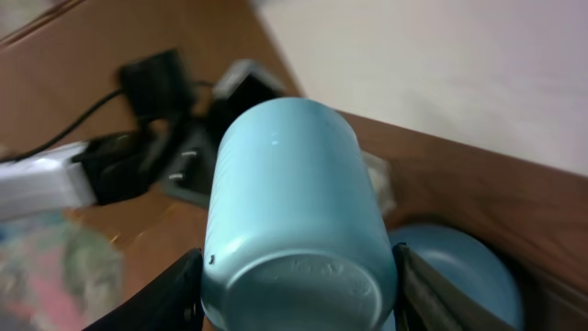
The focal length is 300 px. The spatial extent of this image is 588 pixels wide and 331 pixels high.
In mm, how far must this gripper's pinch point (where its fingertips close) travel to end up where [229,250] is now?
27

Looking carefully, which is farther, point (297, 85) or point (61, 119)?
point (297, 85)

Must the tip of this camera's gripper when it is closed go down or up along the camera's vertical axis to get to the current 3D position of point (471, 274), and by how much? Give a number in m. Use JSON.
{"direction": "down", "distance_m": 0.110}

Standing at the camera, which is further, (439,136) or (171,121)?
(439,136)

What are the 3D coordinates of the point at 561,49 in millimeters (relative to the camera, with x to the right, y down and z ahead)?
(316, -134, 345)

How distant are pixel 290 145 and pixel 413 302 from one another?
0.059 metres

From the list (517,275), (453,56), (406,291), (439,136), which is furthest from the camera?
(439,136)

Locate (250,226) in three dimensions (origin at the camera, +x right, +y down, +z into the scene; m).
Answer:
(-0.011, 0.016, 0.079)

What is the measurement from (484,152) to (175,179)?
544 millimetres

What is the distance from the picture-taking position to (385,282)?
0.265 feet

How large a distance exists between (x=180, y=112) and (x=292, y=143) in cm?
23.2

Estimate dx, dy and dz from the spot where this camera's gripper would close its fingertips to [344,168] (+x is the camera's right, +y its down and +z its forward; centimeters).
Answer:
(1.8, -3.3, 0.4)

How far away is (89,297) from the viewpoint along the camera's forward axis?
39.76 inches

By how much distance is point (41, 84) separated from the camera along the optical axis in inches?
29.99

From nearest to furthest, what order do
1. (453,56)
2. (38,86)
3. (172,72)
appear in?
(172,72) → (453,56) → (38,86)

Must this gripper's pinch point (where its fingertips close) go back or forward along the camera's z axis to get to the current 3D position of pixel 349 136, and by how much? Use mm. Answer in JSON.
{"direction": "forward", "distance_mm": 24}

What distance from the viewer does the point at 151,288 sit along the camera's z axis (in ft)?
0.225

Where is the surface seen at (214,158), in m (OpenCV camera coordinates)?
(-0.059, -0.004, 0.231)

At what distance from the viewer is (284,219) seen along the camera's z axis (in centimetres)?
7.8

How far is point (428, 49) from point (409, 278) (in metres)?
0.516

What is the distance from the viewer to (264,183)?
0.089 meters

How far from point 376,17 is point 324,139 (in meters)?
0.530

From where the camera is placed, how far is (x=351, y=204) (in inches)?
3.37

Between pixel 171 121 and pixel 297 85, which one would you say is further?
pixel 297 85

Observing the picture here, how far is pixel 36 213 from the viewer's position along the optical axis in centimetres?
29.0

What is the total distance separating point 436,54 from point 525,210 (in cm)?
27.4

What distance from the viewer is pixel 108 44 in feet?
2.563
